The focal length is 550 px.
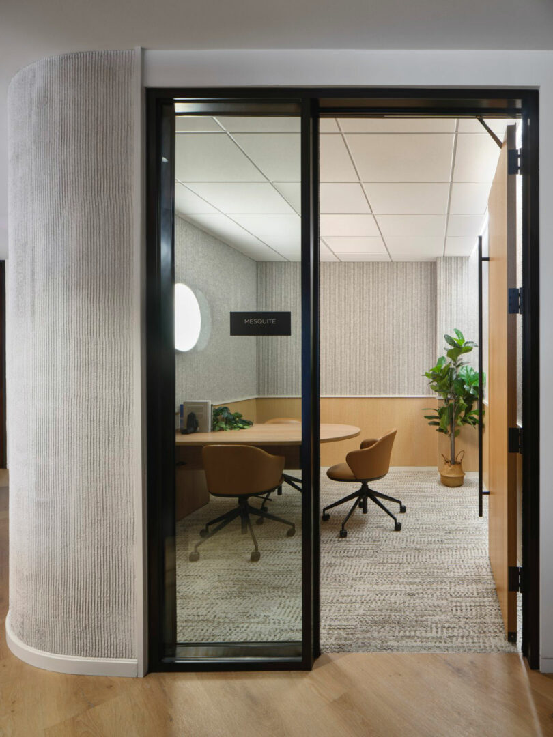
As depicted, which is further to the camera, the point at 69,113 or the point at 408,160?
the point at 408,160

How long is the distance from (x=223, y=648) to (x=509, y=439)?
1.59 metres

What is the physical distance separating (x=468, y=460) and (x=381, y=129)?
462 centimetres

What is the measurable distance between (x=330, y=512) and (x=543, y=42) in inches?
152

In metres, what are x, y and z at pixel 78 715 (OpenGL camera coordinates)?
(-0.75, -1.31, -2.07)

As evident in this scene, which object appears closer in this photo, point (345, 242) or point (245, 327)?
point (245, 327)

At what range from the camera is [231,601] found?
2.39 m

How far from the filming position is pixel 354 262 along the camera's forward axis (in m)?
7.29

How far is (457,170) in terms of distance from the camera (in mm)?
4004

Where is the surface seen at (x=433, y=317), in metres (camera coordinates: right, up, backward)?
(2.06, 0.67, -7.16)

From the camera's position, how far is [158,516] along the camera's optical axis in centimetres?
240

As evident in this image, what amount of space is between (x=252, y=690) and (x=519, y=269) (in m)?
2.67

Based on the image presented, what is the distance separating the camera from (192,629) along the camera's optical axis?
7.98ft

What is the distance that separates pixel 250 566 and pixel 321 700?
0.58 m

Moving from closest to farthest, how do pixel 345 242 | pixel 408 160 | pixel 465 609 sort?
1. pixel 465 609
2. pixel 408 160
3. pixel 345 242

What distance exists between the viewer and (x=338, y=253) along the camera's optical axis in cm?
677

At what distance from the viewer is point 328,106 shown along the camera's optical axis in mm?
2451

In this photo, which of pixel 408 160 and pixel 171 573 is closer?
pixel 171 573

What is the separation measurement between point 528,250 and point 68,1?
2.08 metres

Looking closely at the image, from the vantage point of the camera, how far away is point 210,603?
240 centimetres

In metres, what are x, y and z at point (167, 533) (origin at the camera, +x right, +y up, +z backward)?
(-0.48, -0.73, -2.42)

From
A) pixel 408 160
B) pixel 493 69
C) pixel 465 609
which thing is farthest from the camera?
pixel 408 160

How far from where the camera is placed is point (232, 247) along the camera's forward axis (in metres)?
2.38
